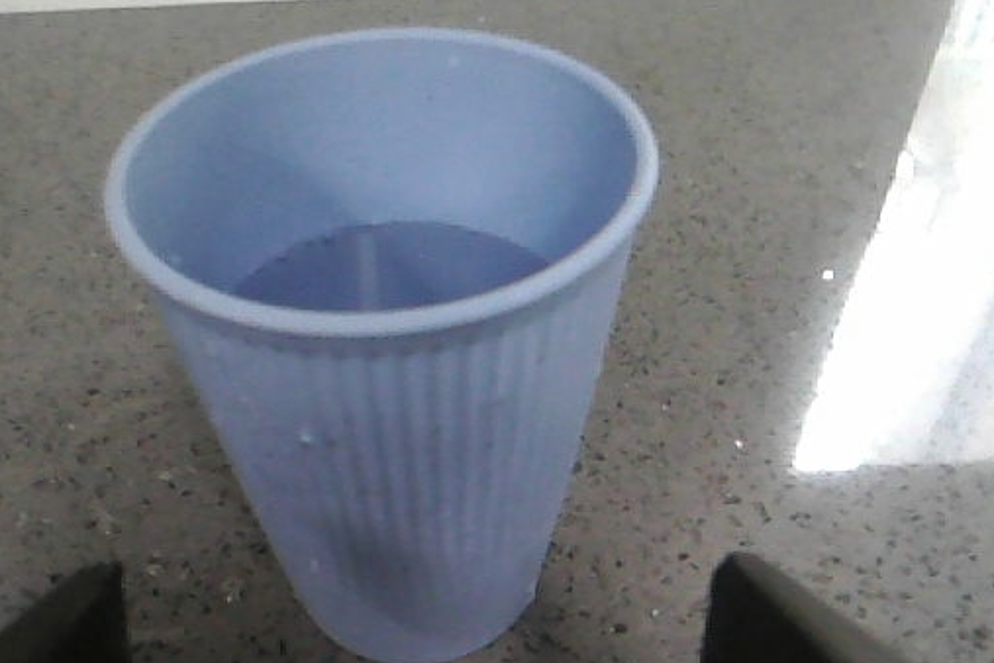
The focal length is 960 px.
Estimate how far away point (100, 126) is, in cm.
37.1
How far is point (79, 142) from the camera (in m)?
0.364
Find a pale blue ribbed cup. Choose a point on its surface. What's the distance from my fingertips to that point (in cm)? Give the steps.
Where the fingertips would meet: pixel (432, 628), depth ≈ 11.7 cm
Pale blue ribbed cup: pixel (377, 226), depth ≈ 18.5 cm
Forward = object depth - fingertip depth = 18.5 - 11.7 = 6.8 cm
Right of the fingertips ≈ -1.0 cm
Down from the fingertips ≈ -5.9 cm
Distance = sqrt(forward^2 + right^2 + down^2) = sqrt(6.8^2 + (-1.0)^2 + (-5.9)^2) = 9.1 cm
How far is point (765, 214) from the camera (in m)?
0.309
